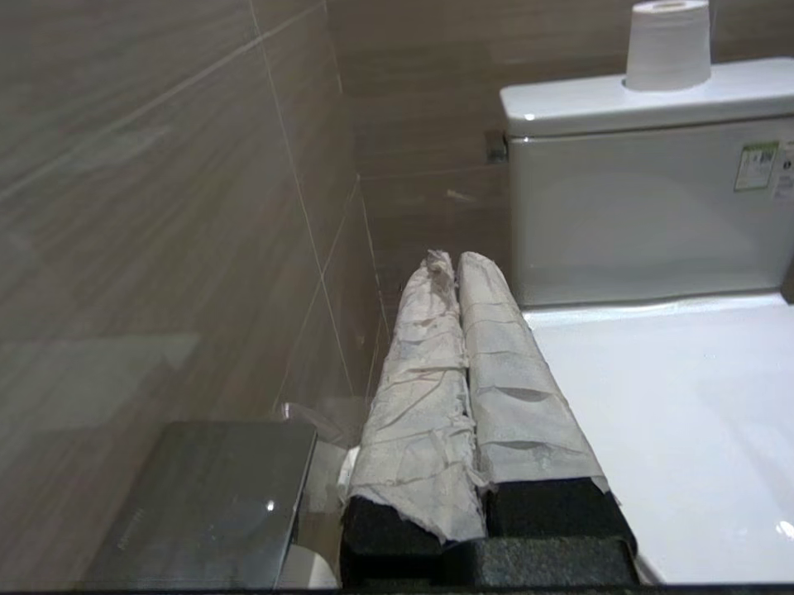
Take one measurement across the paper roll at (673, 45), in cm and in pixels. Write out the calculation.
True span ≈ 9.9 cm
Endpoints: (628, 45), (710, 45)
Span in pixels = 710 - 628 = 82 px
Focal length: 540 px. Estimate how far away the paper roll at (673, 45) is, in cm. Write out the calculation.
Depth = focal length × true span / span in pixels = 540 × 9.9 / 82 = 65.2 cm
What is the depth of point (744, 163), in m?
0.686
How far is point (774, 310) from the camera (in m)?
0.739
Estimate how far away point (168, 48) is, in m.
0.392
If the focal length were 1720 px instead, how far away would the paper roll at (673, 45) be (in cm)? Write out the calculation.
Depth = focal length × true span / span in pixels = 1720 × 9.9 / 82 = 207.7 cm
